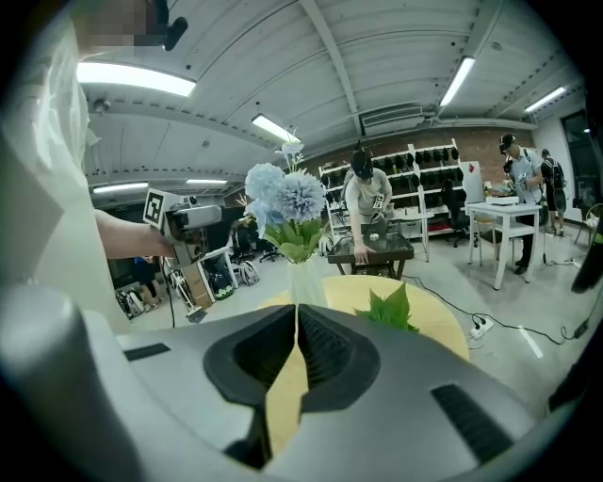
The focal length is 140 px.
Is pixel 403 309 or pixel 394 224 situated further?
pixel 394 224

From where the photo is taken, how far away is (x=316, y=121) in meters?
2.535

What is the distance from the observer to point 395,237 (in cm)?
114.1

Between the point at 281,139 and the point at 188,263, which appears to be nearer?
the point at 188,263

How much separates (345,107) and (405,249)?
2869 millimetres

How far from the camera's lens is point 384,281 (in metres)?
0.468

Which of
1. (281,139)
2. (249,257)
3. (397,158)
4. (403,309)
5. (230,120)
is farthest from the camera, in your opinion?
(249,257)

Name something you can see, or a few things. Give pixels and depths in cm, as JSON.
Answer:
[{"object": "leaf", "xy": [395, 308], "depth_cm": 21.9}]

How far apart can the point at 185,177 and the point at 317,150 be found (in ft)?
11.939

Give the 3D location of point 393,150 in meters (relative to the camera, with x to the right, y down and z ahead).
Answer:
(2.233, -2.060, 2.742)

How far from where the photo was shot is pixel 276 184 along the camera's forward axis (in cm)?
14.0

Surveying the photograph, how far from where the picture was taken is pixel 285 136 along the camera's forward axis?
237.1cm

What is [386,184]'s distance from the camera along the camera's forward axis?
1.283 m

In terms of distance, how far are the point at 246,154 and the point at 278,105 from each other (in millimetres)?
1814

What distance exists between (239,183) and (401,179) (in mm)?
4906

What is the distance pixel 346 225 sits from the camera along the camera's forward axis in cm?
311.5

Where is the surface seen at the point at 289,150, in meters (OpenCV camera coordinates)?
(-0.012, -0.104, 0.157)

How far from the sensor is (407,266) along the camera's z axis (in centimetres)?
177.1
